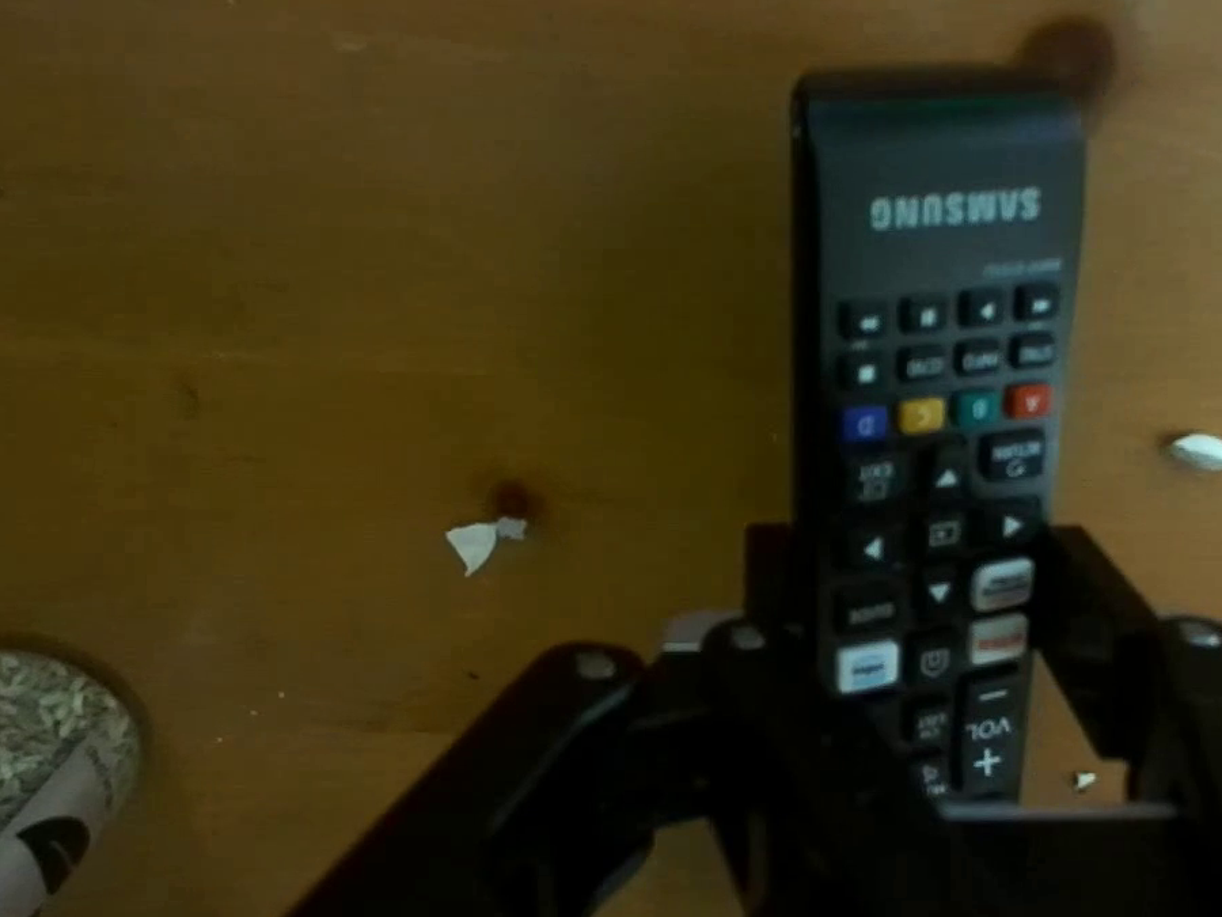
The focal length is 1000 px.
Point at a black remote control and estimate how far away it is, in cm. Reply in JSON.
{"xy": [941, 147], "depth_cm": 12.7}
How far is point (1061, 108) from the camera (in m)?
0.132
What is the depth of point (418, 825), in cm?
9.2
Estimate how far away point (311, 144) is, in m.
0.164
